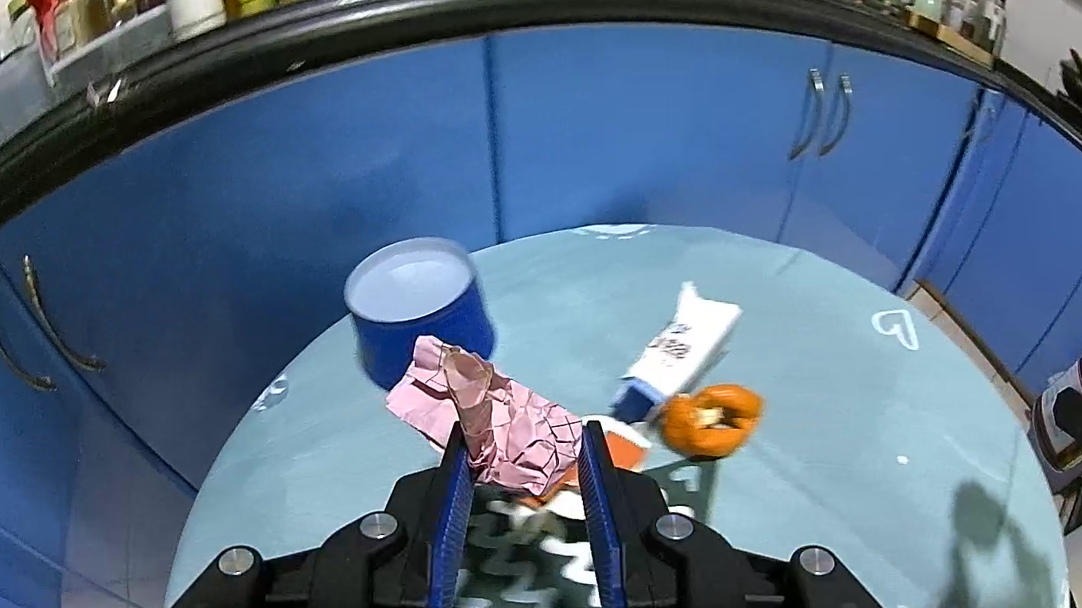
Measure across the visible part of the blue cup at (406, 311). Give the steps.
Actual size ≈ 6.6 cm
Edges: (355, 327), (479, 289)
Size in the image = sqrt((479 - 355)^2 + (327 - 289)^2) = 130 px
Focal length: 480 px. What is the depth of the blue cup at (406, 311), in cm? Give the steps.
Depth = focal length * actual size / size in the image = 480 * 6.6 / 130 = 24.4 cm
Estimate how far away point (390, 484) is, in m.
0.214
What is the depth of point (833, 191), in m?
0.525
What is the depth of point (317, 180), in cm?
26.1
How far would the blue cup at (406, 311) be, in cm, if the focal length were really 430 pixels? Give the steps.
Depth = focal length * actual size / size in the image = 430 * 6.6 / 130 = 21.8 cm
